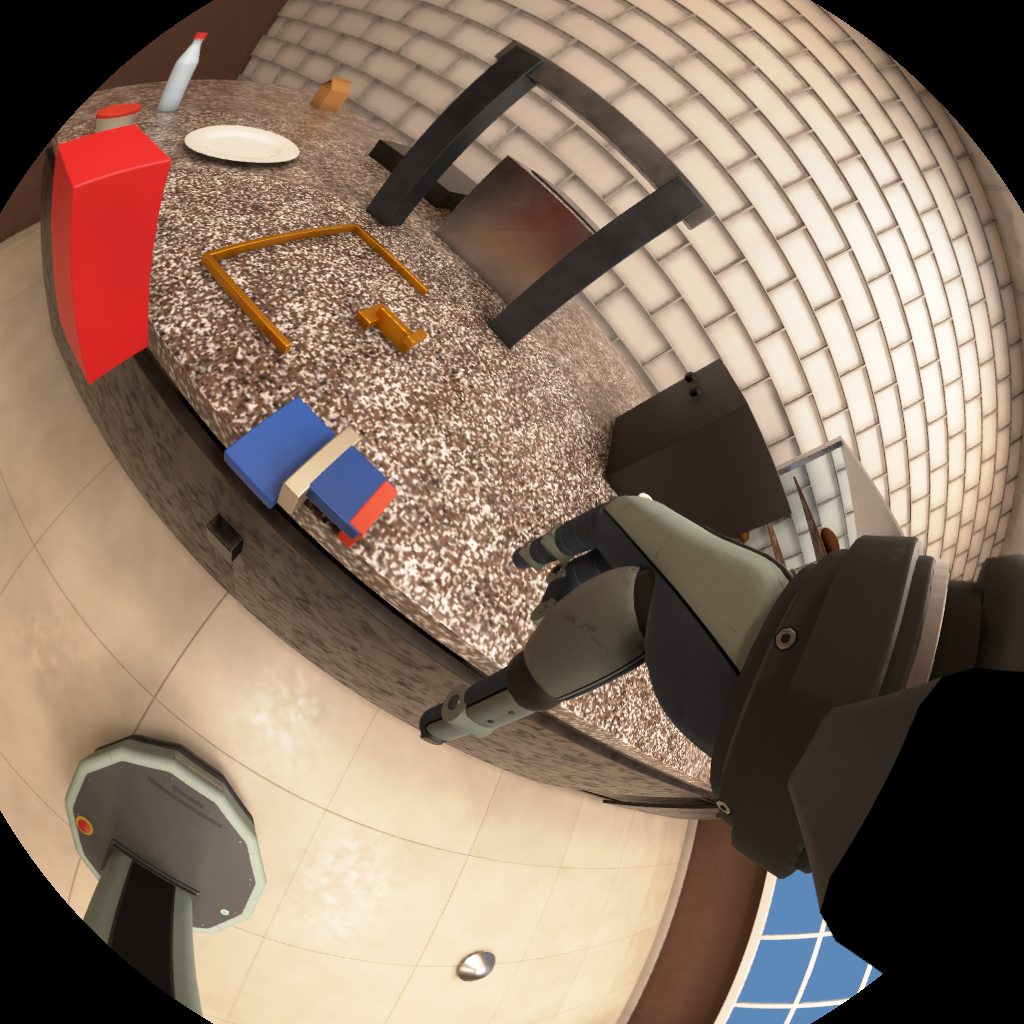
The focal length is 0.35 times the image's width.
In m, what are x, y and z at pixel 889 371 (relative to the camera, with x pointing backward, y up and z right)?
(-0.798, 0.586, 1.575)

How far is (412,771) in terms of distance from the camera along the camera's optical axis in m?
0.959

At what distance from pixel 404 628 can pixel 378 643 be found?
0.079 metres

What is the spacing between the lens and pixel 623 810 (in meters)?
1.520

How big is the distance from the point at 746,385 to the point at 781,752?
1.547 meters

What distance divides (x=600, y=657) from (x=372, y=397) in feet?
1.175

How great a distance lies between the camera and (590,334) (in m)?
1.012

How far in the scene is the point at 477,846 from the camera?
0.947 metres

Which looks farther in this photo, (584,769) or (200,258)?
(584,769)

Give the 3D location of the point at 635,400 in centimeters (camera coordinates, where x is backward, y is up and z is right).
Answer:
(-105.0, 35.4, 39.2)

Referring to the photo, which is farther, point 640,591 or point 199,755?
point 199,755

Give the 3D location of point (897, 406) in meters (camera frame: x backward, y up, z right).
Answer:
(-0.856, 0.465, 1.699)

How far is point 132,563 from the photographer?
1.941 ft

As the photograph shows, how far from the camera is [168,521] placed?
57.4cm

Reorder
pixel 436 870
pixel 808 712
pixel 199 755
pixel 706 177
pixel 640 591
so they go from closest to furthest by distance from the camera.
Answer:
1. pixel 808 712
2. pixel 640 591
3. pixel 199 755
4. pixel 706 177
5. pixel 436 870

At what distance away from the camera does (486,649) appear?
1.102 ft

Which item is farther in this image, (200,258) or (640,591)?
(200,258)

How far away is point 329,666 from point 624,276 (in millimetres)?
1533

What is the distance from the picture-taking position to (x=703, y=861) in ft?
5.058

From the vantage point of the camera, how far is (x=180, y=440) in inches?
10.78

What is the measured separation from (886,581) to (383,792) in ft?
4.309

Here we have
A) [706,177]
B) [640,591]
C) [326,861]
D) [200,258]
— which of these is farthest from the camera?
[706,177]

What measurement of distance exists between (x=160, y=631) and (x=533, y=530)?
1.053m
